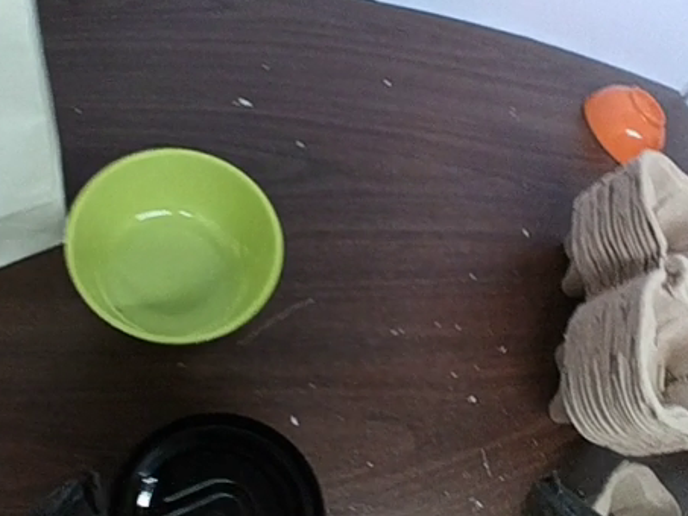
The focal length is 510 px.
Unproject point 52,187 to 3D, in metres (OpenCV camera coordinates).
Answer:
(-0.147, -0.036, 0.228)

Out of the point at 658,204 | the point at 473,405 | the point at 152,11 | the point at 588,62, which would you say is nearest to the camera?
the point at 473,405

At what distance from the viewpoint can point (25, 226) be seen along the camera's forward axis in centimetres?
23.9

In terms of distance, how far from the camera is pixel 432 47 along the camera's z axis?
493 mm

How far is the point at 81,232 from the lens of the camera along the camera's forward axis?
240mm

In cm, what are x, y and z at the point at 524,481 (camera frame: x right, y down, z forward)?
(12.4, 15.0, 30.9)

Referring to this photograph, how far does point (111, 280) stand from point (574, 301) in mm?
350

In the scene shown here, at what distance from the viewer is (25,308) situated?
0.829 ft

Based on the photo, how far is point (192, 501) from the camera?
0.632ft

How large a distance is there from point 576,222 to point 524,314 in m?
0.083

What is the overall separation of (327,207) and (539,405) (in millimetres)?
209

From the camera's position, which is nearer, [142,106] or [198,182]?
[198,182]

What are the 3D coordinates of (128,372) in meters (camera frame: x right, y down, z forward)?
(-0.118, 0.064, 0.259)

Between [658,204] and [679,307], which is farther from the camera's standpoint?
[658,204]

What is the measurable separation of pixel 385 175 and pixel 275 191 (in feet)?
0.295

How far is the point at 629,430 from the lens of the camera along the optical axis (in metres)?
0.260

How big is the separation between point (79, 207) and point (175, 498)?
15.2 cm

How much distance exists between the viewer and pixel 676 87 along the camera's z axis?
724mm

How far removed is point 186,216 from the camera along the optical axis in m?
0.296

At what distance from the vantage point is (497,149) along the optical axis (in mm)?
450

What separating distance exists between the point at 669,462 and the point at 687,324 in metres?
0.148

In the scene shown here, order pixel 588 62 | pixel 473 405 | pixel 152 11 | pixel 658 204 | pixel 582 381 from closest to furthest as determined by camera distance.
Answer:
pixel 582 381
pixel 473 405
pixel 658 204
pixel 152 11
pixel 588 62

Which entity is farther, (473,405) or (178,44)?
(178,44)
